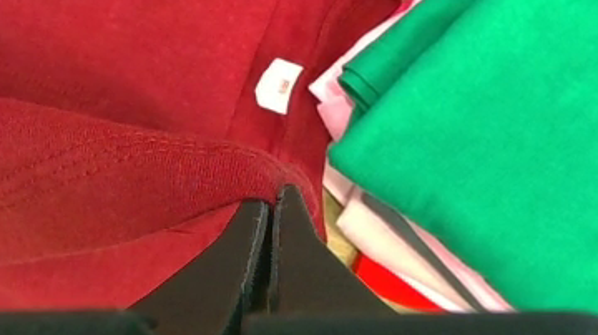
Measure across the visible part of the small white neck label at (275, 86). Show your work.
Actual span ≈ 2.5 cm
Edges: (268, 108), (286, 60)
Span in pixels = √((286 - 268)² + (108 - 60)²) = 51 px
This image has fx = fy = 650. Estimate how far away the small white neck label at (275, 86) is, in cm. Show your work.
Depth = focal length × actual span / span in pixels = 650 × 2.5 / 51 = 31.9 cm
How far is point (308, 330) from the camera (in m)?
0.03
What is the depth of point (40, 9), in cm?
28.0
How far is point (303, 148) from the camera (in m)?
0.34
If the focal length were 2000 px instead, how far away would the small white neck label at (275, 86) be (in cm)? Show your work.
Depth = focal length × actual span / span in pixels = 2000 × 2.5 / 51 = 98.0 cm
